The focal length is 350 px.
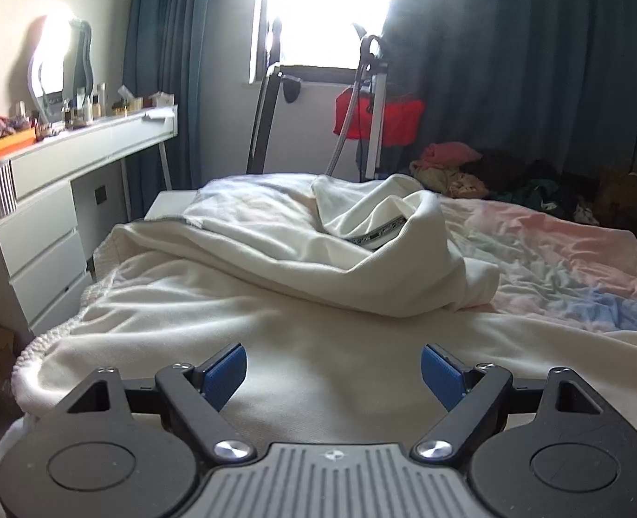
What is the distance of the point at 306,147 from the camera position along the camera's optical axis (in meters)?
1.78

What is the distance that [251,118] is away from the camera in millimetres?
1773

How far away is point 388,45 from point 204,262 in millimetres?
1526

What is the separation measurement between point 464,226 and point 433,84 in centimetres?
118.0

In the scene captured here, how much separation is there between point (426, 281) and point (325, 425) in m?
0.19

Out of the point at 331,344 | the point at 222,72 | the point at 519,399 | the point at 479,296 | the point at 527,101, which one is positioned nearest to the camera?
the point at 519,399

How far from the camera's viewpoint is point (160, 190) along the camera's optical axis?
72.83 inches

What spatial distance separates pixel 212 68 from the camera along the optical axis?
166.2 centimetres

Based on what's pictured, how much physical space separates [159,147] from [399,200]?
5.308ft

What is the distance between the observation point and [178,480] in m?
0.05

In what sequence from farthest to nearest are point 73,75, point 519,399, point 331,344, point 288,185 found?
point 73,75 → point 288,185 → point 331,344 → point 519,399

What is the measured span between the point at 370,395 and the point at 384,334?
8.1cm

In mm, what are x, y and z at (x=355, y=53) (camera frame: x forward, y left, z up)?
(1634, -187, 1108)

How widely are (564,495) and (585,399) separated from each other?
0.04 meters

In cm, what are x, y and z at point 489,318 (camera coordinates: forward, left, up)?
(36.2, -19.7, -6.8)

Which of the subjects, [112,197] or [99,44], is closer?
[99,44]

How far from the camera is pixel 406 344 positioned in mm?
318

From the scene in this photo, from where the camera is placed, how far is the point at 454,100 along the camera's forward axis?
1510 millimetres

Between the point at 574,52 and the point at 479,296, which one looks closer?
the point at 479,296

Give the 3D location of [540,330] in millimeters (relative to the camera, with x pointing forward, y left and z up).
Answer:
(340, -257, -82)

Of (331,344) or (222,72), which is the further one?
(222,72)

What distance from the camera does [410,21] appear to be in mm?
1349

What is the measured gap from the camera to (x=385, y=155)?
5.070ft
